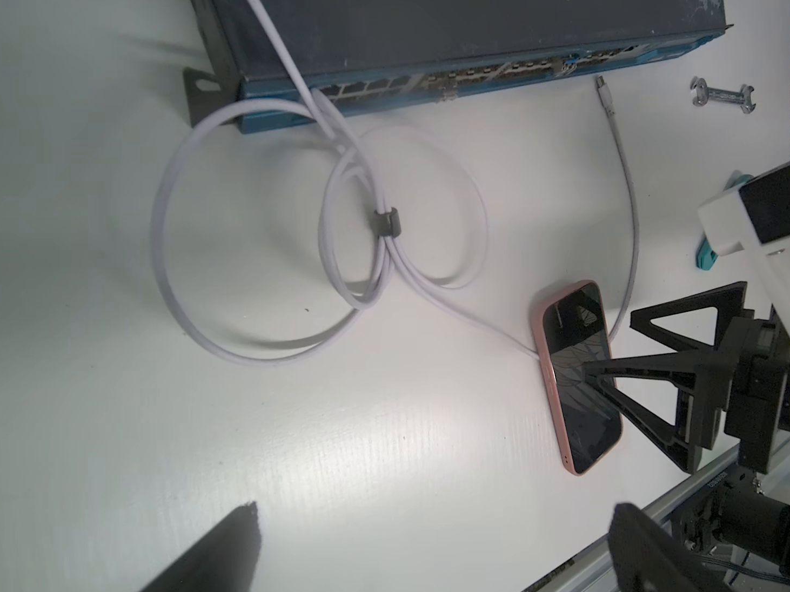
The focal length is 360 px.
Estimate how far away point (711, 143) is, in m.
0.424
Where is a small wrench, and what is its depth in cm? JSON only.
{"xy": [705, 93], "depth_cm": 40.6}
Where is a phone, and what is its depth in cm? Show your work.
Pixel: (569, 324)
Edges: (562, 290), (594, 463)
Size in pixels = sqrt((594 - 562)**2 + (463 - 290)**2) = 176 px
True size ~ 14.9 cm
Distance = focal length * true size / size in pixels = 360 * 14.9 / 176 = 30.5 cm
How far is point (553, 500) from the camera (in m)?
0.310
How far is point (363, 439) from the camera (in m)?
0.223
